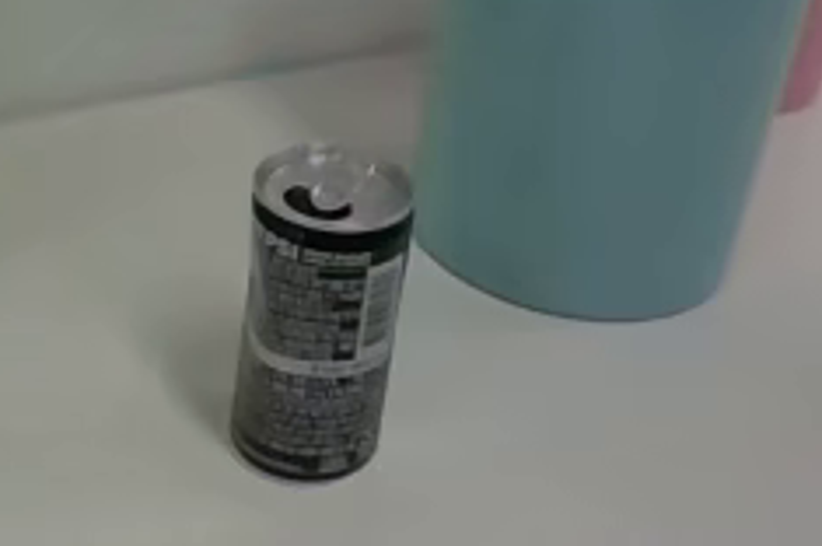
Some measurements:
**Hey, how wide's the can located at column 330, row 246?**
4.7 cm

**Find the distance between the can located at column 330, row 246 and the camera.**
42.0 cm

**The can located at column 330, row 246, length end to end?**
11.1 cm

